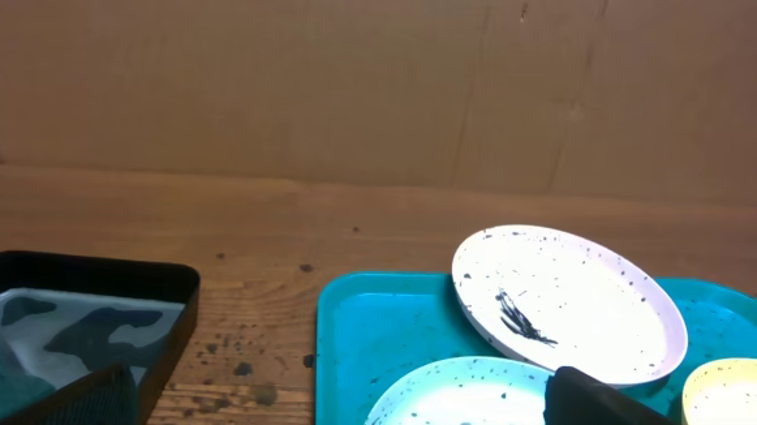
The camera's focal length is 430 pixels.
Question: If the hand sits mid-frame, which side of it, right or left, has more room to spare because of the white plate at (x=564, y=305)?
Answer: Left.

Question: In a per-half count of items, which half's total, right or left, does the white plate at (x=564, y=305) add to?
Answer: Right.

